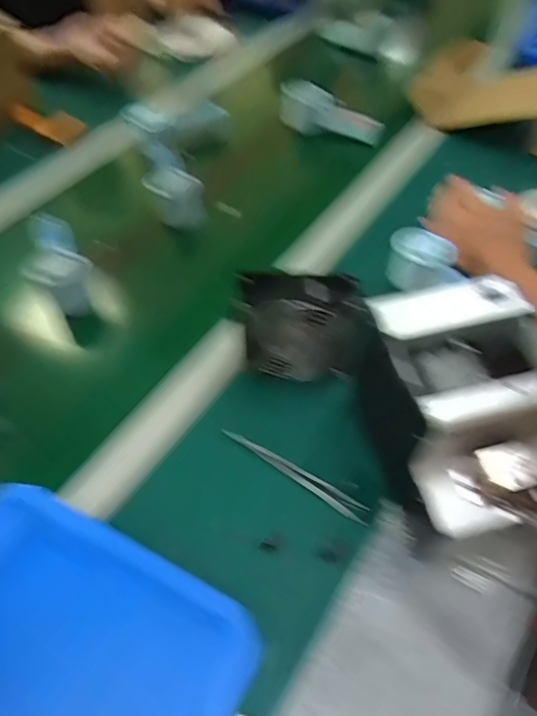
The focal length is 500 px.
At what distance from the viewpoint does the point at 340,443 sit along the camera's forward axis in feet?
1.64

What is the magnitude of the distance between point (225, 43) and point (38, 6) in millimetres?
575

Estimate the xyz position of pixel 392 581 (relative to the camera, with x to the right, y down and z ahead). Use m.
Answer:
(0.102, 0.184, 0.413)

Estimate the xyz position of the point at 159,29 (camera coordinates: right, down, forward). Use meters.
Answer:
(-0.273, -0.819, 1.252)

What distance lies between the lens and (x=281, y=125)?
0.92 metres

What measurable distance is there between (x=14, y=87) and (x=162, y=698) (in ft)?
3.11

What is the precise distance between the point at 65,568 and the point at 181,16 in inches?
47.90

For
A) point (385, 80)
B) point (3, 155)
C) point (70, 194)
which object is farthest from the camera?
point (385, 80)

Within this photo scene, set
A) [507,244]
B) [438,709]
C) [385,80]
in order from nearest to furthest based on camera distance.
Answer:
[438,709], [507,244], [385,80]

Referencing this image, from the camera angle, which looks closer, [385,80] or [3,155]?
[3,155]

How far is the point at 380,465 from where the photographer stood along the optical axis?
0.49 m

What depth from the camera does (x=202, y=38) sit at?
1.15 meters

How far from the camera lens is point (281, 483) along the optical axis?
46.8 centimetres

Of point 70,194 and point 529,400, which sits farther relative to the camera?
point 70,194

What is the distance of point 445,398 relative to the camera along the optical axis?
35.8 centimetres

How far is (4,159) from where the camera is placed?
821 millimetres

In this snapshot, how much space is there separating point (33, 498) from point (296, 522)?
22.8 cm

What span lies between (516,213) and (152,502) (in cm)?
60.5

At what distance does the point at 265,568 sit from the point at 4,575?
0.21 metres

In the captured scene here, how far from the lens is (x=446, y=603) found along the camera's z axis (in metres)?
0.41

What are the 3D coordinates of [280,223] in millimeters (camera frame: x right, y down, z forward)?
(27, -304, 1136)

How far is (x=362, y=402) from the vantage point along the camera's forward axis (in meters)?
0.51

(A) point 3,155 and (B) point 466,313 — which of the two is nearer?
(B) point 466,313
